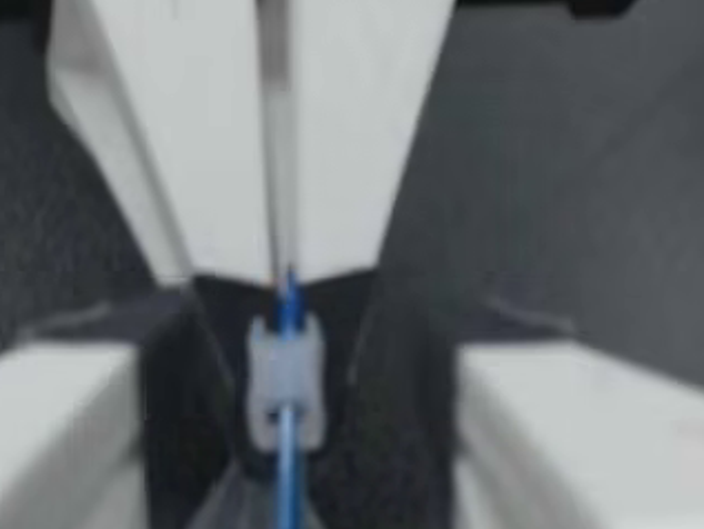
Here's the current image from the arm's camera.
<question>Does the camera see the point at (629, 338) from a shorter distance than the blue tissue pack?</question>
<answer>No blue tissue pack in view, so I can't say.</answer>
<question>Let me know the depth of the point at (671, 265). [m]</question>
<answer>Depth: 0.303 m.</answer>
